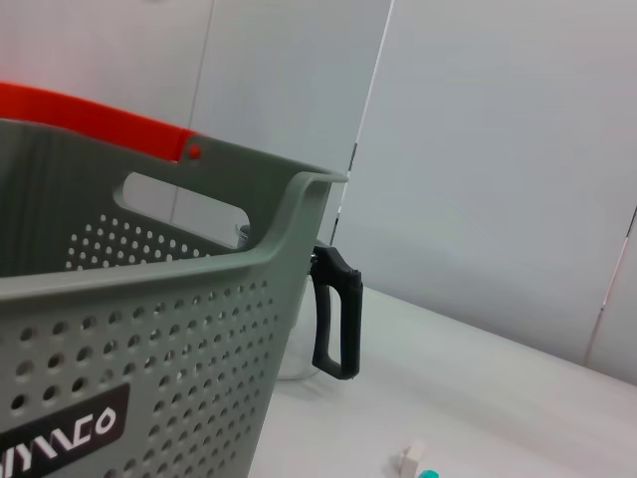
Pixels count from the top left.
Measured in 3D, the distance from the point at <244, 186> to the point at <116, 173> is 101 mm.
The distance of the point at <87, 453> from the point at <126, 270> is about 64 mm.
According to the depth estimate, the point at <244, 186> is 368 mm from the camera.
